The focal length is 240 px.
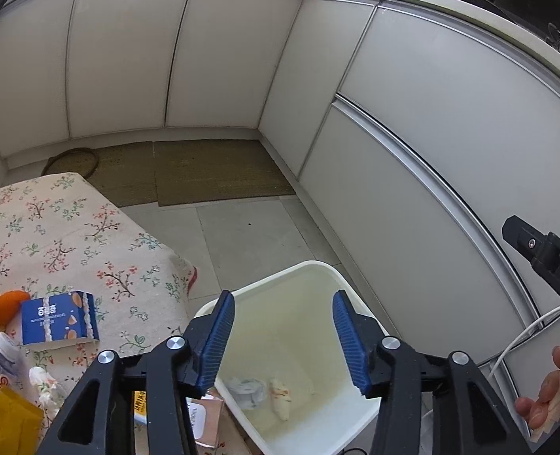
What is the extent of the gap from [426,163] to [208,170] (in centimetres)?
70.1

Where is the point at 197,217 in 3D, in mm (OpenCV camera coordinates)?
(-240, -31, 684)

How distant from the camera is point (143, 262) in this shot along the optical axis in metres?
0.27

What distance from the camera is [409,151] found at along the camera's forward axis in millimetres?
433

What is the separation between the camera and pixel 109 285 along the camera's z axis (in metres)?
0.23

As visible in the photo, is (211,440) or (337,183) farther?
(337,183)

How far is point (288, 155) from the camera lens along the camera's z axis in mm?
839

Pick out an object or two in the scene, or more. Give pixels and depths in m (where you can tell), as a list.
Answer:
- small crumpled wrapper (280, 397): 0.387 m
- blue carton (60, 322)
- white square bin (317, 269): 0.344 m
- yellow packet (8, 433)
- crumpled grey-blue paper ball (247, 390): 0.377 m
- pink packet (205, 419): 0.149 m

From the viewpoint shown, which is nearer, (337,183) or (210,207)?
(337,183)

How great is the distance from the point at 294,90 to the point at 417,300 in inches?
29.00

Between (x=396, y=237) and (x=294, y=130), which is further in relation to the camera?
(x=294, y=130)

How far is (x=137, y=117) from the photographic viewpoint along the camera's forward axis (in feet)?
2.40

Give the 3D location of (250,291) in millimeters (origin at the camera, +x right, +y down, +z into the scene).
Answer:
(-36, 77, 284)

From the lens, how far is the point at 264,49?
2.400 ft

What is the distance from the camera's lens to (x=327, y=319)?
37.2cm

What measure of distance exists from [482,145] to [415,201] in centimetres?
18.6

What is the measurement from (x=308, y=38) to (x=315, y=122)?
32.0cm

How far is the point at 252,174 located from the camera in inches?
35.51
